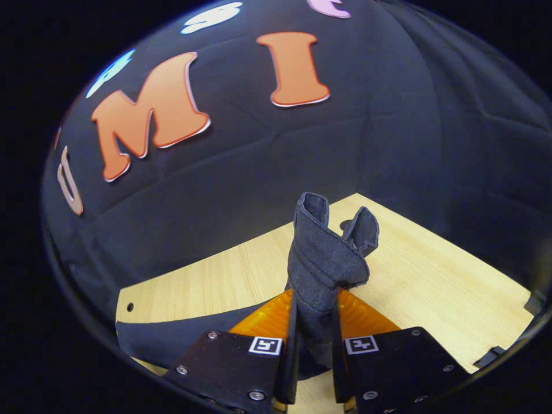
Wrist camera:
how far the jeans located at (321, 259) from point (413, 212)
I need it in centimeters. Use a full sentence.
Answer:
The distance from the jeans located at (321, 259) to point (413, 212) is 71.8cm.
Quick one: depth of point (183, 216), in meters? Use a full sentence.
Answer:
The z-distance from the camera to point (183, 216) is 0.471m.
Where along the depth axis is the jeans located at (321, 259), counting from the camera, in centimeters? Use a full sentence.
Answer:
From the viewpoint of this photo, the jeans located at (321, 259) is 11.8cm away.
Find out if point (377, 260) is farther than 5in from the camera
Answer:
Yes.
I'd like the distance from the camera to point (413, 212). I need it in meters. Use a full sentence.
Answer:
Looking through the camera, point (413, 212) is about 0.602m away.
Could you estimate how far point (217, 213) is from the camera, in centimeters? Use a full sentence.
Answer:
The distance from the camera to point (217, 213) is 49.3cm.
